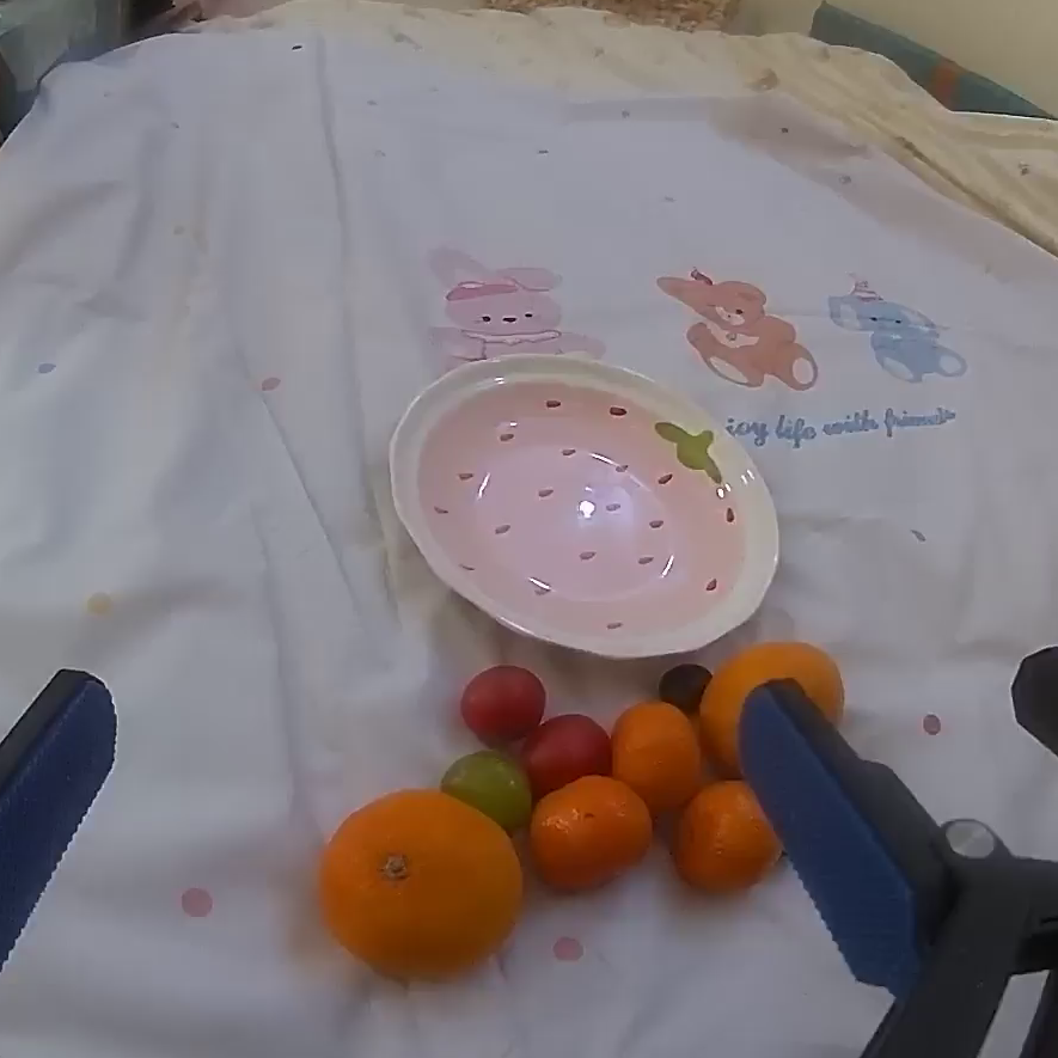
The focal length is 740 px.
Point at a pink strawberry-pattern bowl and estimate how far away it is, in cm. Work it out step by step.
Position in the image: (585, 505)
Edge pixels: (395, 433), (771, 577)
Size in the image = √((771 − 395)² + (577 − 433)²) = 403 px
Physical size ≈ 19.7 cm
Depth = focal length × physical size / size in the image = 740 × 19.7 / 403 = 36.2 cm
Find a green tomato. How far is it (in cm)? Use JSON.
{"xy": [485, 786], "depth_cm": 23.7}
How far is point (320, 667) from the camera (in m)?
0.277
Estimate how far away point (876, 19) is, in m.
1.162
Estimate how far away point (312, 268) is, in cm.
47.9
